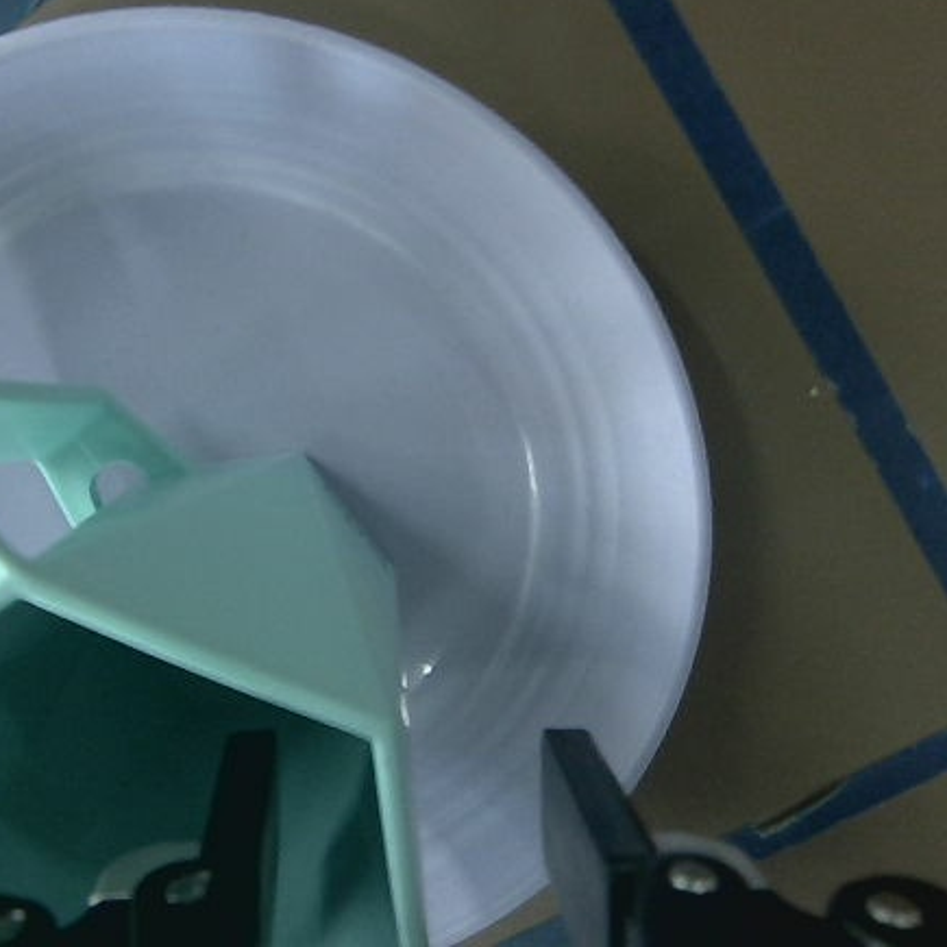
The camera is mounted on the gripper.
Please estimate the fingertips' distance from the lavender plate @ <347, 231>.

4.1 inches

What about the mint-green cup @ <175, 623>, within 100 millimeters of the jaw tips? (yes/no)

Yes

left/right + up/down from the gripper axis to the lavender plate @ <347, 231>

Left by 0.4 inches and up by 3.6 inches

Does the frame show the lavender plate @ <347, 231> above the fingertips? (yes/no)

Yes

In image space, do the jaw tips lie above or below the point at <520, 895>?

Above

